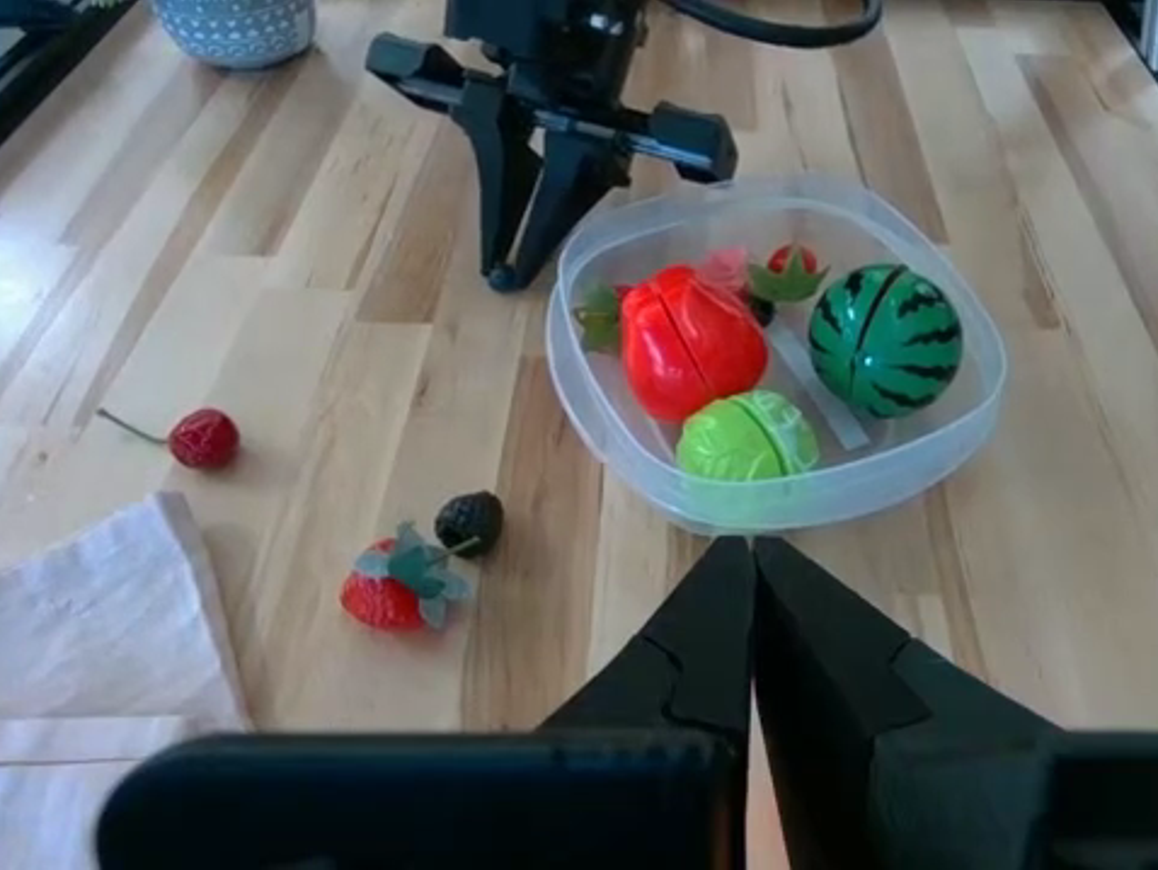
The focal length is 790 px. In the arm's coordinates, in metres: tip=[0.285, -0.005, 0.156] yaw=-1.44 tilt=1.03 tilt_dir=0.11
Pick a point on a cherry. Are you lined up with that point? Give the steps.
Cherry: pixel (199, 435)
Spot straight below the gripper: (710, 853)
Error right in the picture ~ -0.207 m
Error up in the picture ~ 0.147 m
Picture right, in the arm's axes = (cos(yaw), sin(yaw)) = (cos(-1.44), sin(-1.44)) = (0.130, -0.991)
Picture up, in the arm's axes = (-sin(yaw), cos(yaw)) = (0.991, 0.130)
Move = error right * picture right + error up * picture up = -0.207 * (0.130, -0.991) + 0.147 * (0.991, 0.130) = (0.119, 0.224) m
Goal = tip + move = (0.285, -0.005) + (0.119, 0.224) = (0.404, 0.219) m
Length of the move = sqrt(0.119**2 + 0.224**2) = 0.254 m
Lined up (within 0.02 m)? 0.254 >= 0.02, so no
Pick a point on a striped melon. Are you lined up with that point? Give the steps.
Striped melon: pixel (885, 338)
Spot straight below the gripper: (710, 853)
Error right in the picture ~ 0.065 m
Error up in the picture ~ 0.164 m
Picture right, in the arm's axes = (cos(yaw), sin(yaw)) = (cos(-1.44), sin(-1.44)) = (0.130, -0.991)
Picture up, in the arm's axes = (-sin(yaw), cos(yaw)) = (0.991, 0.130)
Move = error right * picture right + error up * picture up = 0.065 * (0.130, -0.991) + 0.164 * (0.991, 0.130) = (0.171, -0.043) m
Goal = tip + move = (0.285, -0.005) + (0.171, -0.043) = (0.456, -0.048) m
Length of the move = sqrt(0.171**2 + (-0.043)**2) = 0.176 m
Lined up (within 0.02 m)? 0.176 >= 0.02, so no
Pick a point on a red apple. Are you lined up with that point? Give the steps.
Red apple: pixel (691, 338)
Spot straight below the gripper: (710, 853)
Error right in the picture ~ -0.008 m
Error up in the picture ~ 0.170 m
Picture right, in the arm's axes = (cos(yaw), sin(yaw)) = (cos(-1.44), sin(-1.44)) = (0.130, -0.991)
Picture up, in the arm's axes = (-sin(yaw), cos(yaw)) = (0.991, 0.130)
Move = error right * picture right + error up * picture up = -0.008 * (0.130, -0.991) + 0.170 * (0.991, 0.130) = (0.167, 0.030) m
Goal = tip + move = (0.285, -0.005) + (0.167, 0.030) = (0.452, 0.025) m
Length of the move = sqrt(0.167**2 + 0.030**2) = 0.170 m
Lined up (within 0.02 m)? 0.170 >= 0.02, so no
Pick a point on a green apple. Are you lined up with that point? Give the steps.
Green apple: pixel (744, 439)
Spot straight below the gripper: (710, 853)
Error right in the picture ~ 0.011 m
Error up in the picture ~ 0.125 m
Picture right, in the arm's axes = (cos(yaw), sin(yaw)) = (cos(-1.44), sin(-1.44)) = (0.130, -0.991)
Picture up, in the arm's axes = (-sin(yaw), cos(yaw)) = (0.991, 0.130)
Move = error right * picture right + error up * picture up = 0.011 * (0.130, -0.991) + 0.125 * (0.991, 0.130) = (0.125, 0.005) m
Goal = tip + move = (0.285, -0.005) + (0.125, 0.005) = (0.410, 0.000) m
Length of the move = sqrt(0.125**2 + 0.005**2) = 0.125 m
Lined up (within 0.02 m)? 0.125 >= 0.02, so no
